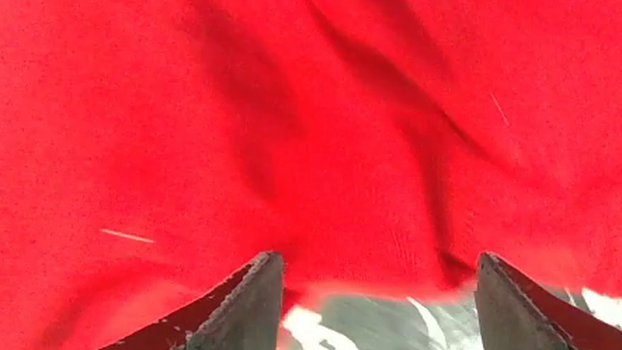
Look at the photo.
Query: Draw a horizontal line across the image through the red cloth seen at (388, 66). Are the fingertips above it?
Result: no
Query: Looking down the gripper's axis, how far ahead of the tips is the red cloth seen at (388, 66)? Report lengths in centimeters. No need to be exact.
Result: 9
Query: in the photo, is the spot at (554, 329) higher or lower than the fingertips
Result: lower
